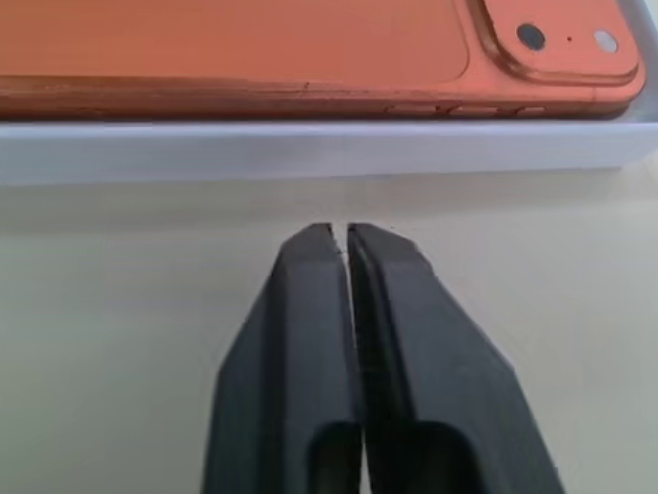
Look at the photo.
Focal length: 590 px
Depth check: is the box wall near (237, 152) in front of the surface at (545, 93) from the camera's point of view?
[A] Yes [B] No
[A]
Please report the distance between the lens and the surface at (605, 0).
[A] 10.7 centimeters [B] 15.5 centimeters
[B]
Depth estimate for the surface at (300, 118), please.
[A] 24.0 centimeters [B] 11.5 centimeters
[B]
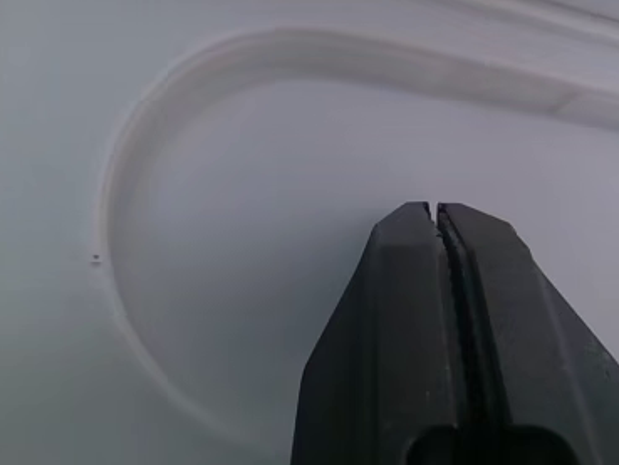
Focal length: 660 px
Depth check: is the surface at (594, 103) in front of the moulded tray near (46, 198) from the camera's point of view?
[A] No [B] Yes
[A]
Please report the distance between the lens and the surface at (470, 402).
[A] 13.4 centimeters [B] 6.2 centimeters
[B]
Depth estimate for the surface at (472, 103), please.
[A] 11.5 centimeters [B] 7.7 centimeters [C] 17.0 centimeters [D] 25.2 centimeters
[A]
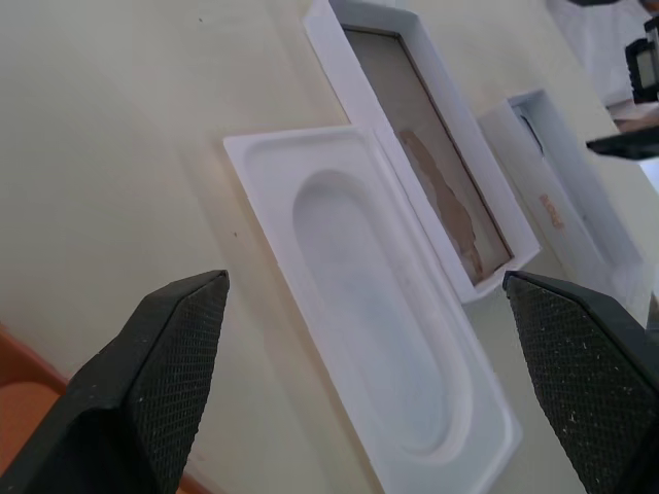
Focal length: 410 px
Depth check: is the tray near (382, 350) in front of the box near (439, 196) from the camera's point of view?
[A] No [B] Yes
[B]
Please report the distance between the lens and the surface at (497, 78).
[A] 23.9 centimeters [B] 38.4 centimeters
[B]
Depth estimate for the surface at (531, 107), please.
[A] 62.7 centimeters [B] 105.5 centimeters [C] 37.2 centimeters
[C]
